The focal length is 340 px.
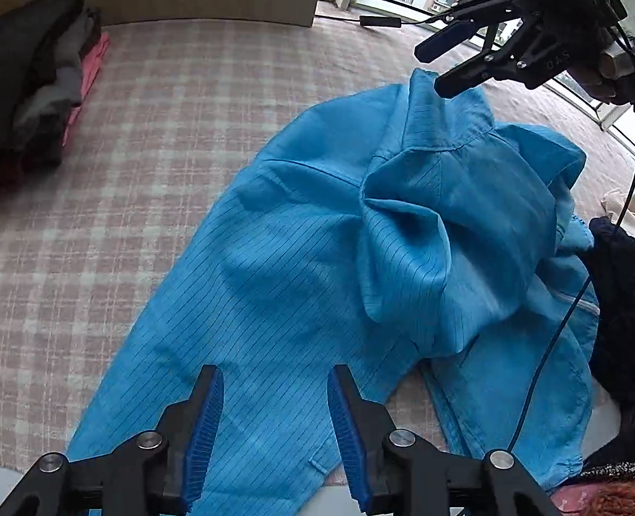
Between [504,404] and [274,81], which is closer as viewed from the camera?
[504,404]

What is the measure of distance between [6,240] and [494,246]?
0.380 meters

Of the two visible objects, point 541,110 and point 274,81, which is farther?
point 541,110

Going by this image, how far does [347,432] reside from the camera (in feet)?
0.282

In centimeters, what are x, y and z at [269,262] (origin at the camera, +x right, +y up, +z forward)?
(-3.0, -0.3, 21.3)

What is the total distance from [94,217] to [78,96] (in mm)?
111

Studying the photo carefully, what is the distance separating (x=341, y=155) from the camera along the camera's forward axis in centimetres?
25.9

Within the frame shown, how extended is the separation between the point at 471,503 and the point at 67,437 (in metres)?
0.225

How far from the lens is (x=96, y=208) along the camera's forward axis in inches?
8.76

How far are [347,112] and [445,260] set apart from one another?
15.6 cm

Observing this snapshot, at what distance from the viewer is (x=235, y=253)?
8.35 inches

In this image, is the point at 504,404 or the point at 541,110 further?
the point at 541,110

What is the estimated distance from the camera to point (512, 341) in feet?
0.843

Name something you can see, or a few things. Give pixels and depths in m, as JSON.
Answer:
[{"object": "blue shirt", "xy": [337, 264], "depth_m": 0.226}]

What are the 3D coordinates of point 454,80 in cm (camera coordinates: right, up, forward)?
(9.0, 11.3, 18.2)

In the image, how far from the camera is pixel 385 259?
0.640ft

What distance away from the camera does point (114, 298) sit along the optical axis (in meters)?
0.200

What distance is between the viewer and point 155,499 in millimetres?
54
